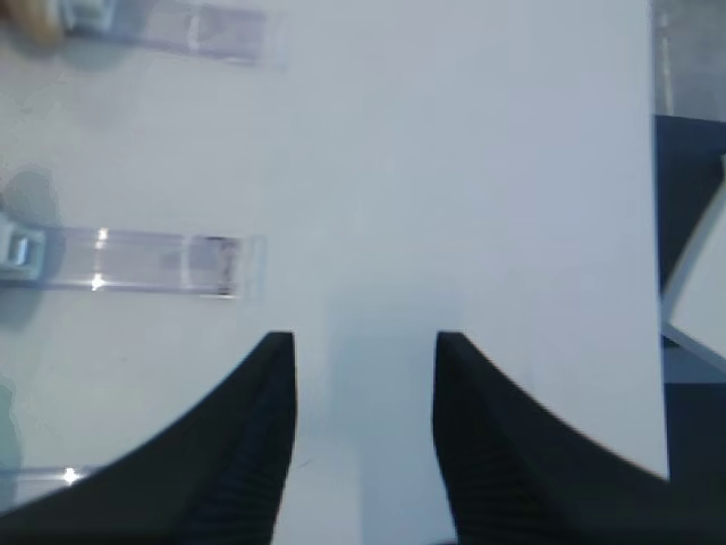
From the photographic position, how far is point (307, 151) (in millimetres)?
353

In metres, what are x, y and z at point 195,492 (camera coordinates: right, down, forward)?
(-0.019, 0.026, 0.062)

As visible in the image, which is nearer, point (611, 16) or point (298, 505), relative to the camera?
point (298, 505)

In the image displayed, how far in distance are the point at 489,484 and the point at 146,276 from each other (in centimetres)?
28.1

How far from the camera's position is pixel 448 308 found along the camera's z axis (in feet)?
1.164

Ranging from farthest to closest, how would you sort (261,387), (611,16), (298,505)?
1. (611,16)
2. (298,505)
3. (261,387)

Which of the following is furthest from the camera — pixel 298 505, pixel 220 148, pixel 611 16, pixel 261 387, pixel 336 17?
pixel 611 16

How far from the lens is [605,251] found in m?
0.385

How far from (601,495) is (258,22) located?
0.361 meters

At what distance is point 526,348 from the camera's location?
36.1 centimetres

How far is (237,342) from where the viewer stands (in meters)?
0.323

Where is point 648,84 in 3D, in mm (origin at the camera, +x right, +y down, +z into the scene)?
(211, -128, 418)

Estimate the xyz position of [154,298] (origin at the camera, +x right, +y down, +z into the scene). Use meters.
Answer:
(-0.121, 0.024, 0.318)

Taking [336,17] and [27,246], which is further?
[336,17]

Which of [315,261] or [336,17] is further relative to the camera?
[336,17]

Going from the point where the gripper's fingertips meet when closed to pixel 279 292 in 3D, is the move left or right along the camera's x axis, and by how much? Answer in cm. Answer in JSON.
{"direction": "left", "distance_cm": 5.2}

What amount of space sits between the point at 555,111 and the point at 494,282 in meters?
0.135

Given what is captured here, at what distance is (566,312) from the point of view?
0.371 meters

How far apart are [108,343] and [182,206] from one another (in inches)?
3.45

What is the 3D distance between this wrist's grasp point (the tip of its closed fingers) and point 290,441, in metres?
0.021

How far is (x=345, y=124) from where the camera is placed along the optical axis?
36.2cm

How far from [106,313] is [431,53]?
267mm

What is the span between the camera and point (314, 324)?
0.335 meters

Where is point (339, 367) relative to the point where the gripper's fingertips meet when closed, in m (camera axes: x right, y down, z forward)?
(-0.016, 0.042, 0.211)

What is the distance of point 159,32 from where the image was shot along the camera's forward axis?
0.345 m

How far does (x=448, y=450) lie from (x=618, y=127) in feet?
1.205

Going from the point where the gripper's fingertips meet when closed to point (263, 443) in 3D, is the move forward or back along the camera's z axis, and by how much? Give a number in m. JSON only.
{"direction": "back", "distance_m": 0.033}
